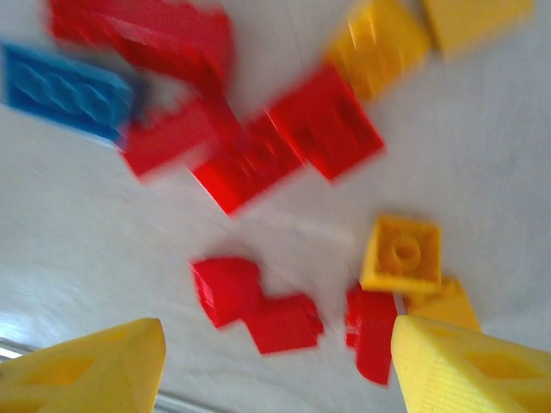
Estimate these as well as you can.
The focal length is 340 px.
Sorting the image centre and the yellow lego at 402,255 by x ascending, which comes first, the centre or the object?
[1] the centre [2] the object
1
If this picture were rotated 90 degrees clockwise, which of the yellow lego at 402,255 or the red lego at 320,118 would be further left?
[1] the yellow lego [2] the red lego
1
